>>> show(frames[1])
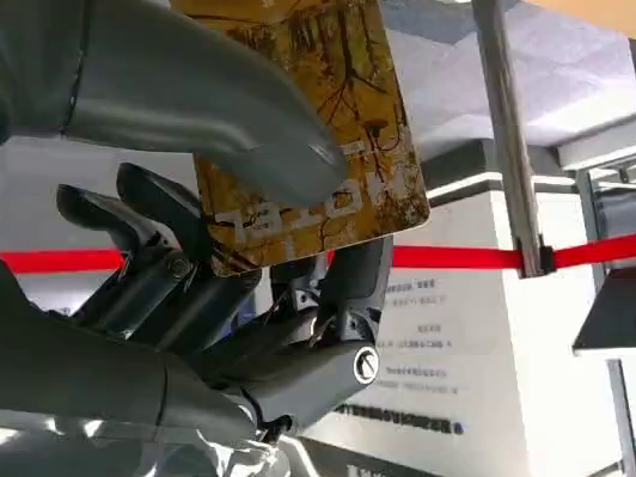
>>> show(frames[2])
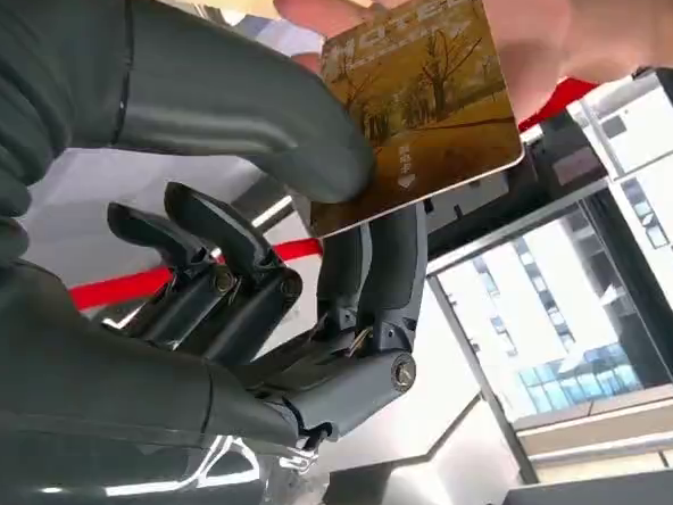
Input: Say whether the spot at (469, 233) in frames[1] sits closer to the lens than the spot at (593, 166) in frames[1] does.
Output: Yes.
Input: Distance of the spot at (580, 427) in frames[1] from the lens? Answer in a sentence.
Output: The spot at (580, 427) in frames[1] is at a depth of 3.13 metres.
